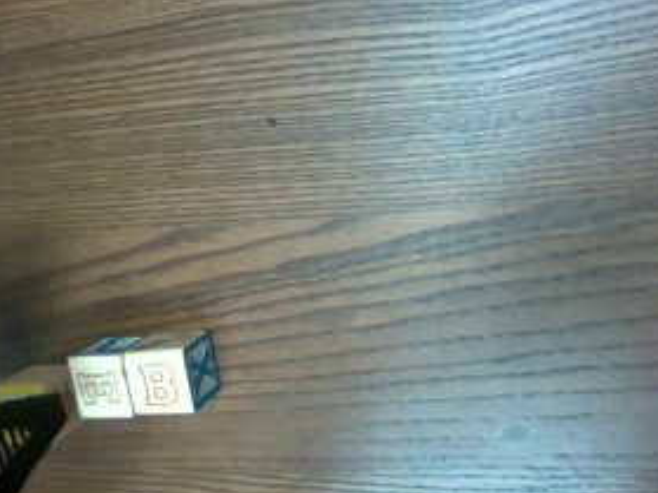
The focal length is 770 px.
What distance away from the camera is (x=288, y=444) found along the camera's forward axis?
351 mm

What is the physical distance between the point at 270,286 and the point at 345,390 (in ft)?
0.19

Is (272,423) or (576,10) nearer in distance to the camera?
(576,10)

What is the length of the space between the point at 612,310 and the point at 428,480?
0.11 m

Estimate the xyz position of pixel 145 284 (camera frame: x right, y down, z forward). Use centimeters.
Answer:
(-8.7, 1.8, 35.6)

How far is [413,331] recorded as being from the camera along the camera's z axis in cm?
32.4

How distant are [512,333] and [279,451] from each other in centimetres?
12.1

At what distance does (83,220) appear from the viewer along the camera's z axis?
0.36 m

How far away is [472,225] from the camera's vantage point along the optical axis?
308mm

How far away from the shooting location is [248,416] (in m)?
0.35

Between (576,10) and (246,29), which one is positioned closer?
(576,10)

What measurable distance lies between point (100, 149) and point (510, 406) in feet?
0.70

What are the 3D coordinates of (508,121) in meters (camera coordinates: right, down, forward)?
(0.067, -0.047, 0.297)

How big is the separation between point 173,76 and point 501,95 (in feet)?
0.45

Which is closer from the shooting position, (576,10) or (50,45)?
(576,10)

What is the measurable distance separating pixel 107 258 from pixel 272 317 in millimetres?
87

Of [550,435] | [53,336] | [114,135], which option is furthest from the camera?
[53,336]

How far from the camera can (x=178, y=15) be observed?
32.6 centimetres

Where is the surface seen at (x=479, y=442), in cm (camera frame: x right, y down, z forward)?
(6.3, 8.2, 32.4)

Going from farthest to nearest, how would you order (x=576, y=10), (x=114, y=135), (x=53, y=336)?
(x=53, y=336) > (x=114, y=135) > (x=576, y=10)

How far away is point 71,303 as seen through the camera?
1.214 ft

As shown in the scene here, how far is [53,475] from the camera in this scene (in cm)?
39.6

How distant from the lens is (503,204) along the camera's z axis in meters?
0.30
